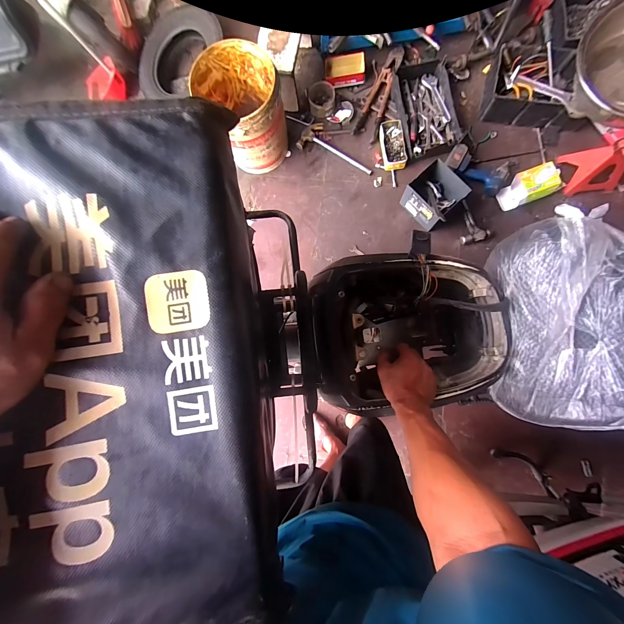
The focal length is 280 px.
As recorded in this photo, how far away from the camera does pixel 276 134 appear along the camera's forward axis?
113.4 cm

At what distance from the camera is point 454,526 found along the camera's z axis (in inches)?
10.09

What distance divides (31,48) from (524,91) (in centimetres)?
229.8

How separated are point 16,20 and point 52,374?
2.06 metres

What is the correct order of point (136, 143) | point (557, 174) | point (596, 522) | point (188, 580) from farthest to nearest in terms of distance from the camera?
point (557, 174)
point (596, 522)
point (136, 143)
point (188, 580)

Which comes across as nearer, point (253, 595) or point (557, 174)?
point (253, 595)

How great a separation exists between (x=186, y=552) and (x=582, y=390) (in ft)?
1.97

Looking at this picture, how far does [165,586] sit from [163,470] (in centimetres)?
8.2

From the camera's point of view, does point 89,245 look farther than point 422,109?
No

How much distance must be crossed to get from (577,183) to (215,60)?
1449 mm

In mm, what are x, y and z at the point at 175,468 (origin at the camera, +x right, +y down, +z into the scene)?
(-108, 124, 221)

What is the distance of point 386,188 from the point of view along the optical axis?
121.4cm

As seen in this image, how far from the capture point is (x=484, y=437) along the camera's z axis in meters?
1.09

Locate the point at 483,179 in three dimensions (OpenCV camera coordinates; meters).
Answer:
(0.698, -0.542, 1.143)

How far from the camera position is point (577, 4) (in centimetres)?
116.4

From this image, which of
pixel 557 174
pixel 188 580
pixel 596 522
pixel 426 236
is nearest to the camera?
pixel 188 580

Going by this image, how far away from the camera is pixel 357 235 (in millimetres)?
1226

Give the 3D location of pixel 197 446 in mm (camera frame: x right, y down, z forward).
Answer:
(-92, 108, 225)

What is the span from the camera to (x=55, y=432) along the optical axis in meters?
0.21

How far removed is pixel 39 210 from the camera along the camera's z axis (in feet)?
0.73

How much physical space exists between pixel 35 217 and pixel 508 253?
0.68m

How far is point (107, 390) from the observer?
220 mm

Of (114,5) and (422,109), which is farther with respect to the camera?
(114,5)
